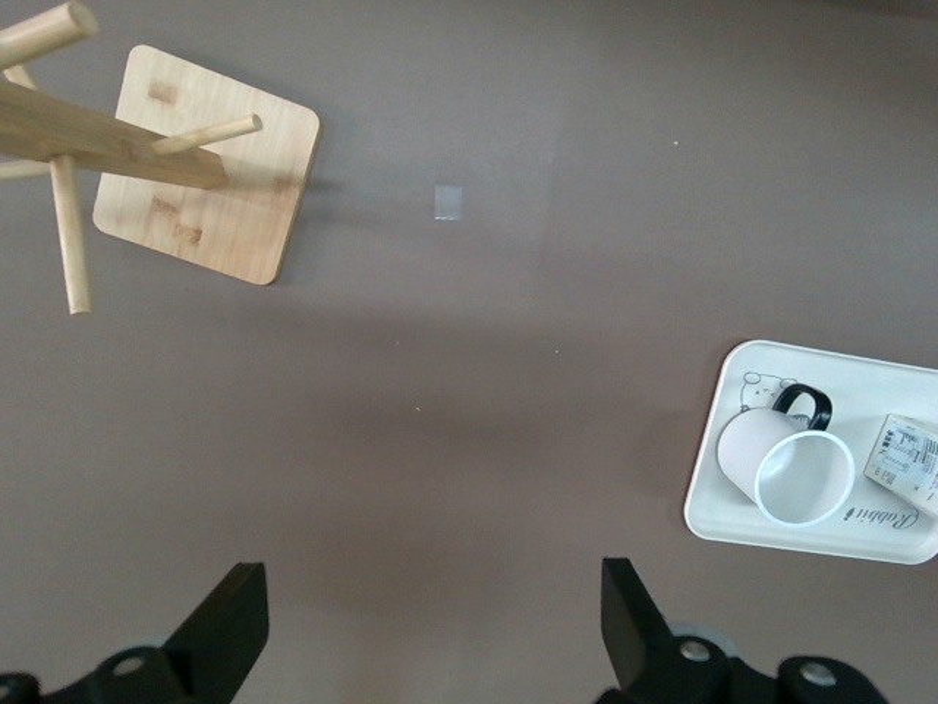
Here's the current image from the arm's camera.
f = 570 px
Across, is the cup bigger than 21 cm? Yes or no?
Answer:
No
The tray at (877, 527) and the wooden block at (229, 228): which one is nearer to the camera?
Answer:
wooden block
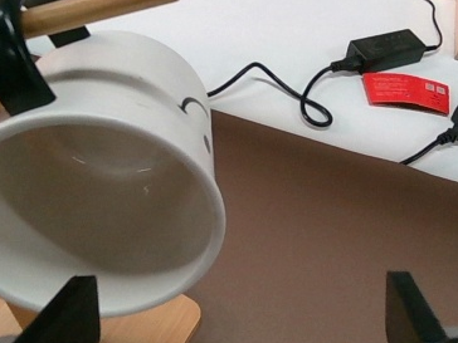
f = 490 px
Across, is the white cup at (91, 182) bigger than 7 cm? Yes or no?
Answer:
Yes
